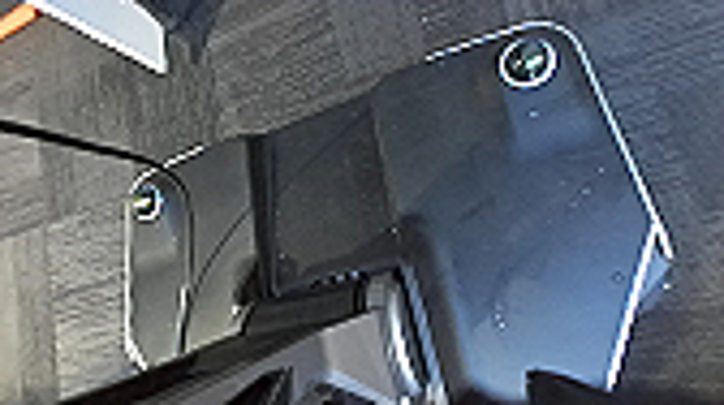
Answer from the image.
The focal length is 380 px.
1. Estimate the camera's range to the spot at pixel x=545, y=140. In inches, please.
16
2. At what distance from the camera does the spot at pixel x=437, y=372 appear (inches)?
14
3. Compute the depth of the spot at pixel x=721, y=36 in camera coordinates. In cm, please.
58
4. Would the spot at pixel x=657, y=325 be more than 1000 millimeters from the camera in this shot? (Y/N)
N.
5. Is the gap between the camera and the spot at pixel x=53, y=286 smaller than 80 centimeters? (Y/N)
N.
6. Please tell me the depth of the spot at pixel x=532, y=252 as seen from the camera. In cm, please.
38
